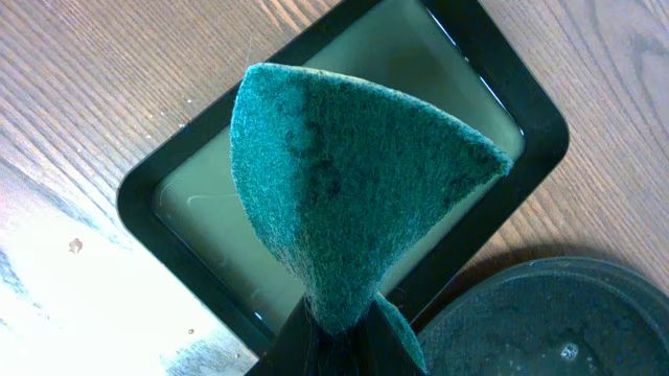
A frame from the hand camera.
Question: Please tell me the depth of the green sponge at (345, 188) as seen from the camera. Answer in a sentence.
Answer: From the lens, the green sponge at (345, 188) is about 2.7 inches away.

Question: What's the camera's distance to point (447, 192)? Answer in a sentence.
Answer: The camera is separated from point (447, 192) by 2.8 inches.

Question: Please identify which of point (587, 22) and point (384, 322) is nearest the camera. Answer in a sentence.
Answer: Between point (384, 322) and point (587, 22), the nearer to the camera turns out to be point (384, 322).

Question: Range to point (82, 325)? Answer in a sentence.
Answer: The distance from the camera to point (82, 325) is 8.6 inches.

